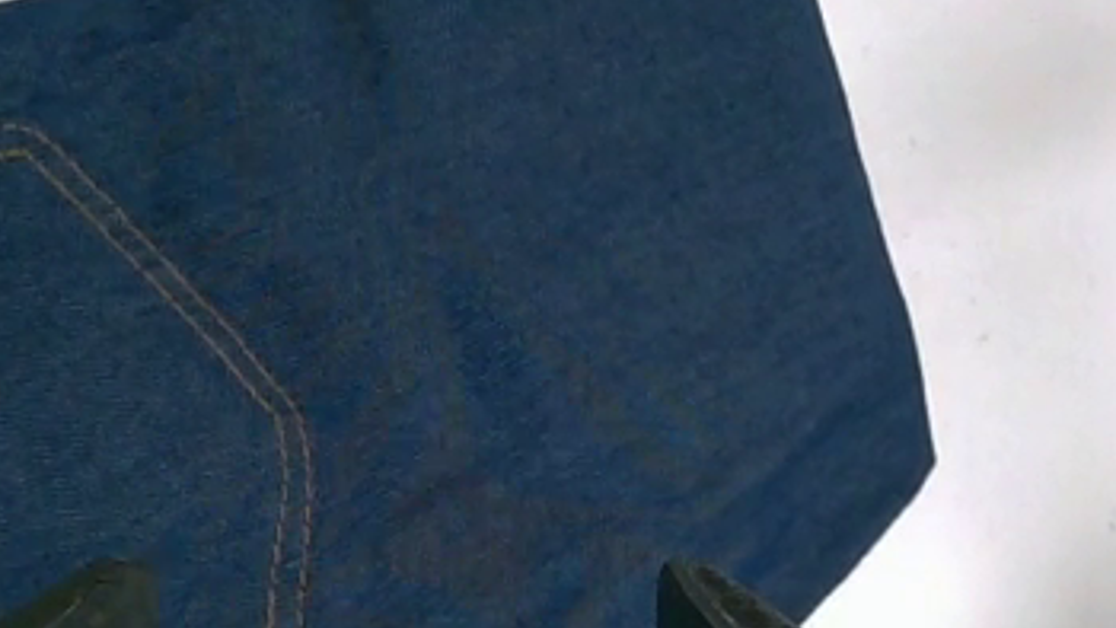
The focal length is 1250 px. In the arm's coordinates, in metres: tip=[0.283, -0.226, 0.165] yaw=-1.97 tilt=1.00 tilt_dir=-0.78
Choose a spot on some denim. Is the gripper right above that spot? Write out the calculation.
Denim: at (409, 240)
Where the gripper would land: (122, 532)
Error right in the picture ≈ 0.070 m
Error up in the picture ≈ 0.065 m
Picture right, in the arm's axes = (cos(yaw), sin(yaw)) = (cos(-1.97), sin(-1.97)) = (-0.389, -0.921)
Picture up, in the arm's axes = (-sin(yaw), cos(yaw)) = (0.921, -0.389)
Move = error right × picture right + error up × picture up = 0.070 × (-0.389, -0.921) + 0.065 × (0.921, -0.389) = (0.033, -0.090) m
Target = tip + move = (0.283, -0.226) + (0.033, -0.090) = (0.316, -0.316) m
Length of the move = √(0.033² + (-0.090)²) = 0.096 m
Lined up (within 0.02 m)? 0.096 ≥ 0.02, so no
